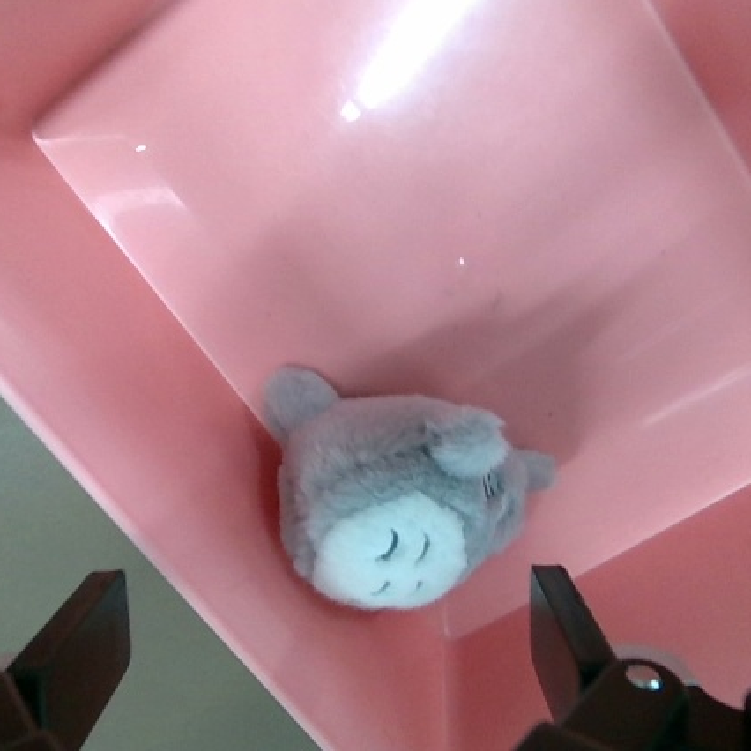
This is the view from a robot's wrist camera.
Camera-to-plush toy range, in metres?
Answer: 0.223
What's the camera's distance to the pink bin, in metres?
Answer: 0.258
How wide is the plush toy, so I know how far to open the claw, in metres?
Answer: 0.092
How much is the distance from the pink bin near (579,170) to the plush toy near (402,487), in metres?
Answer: 0.136
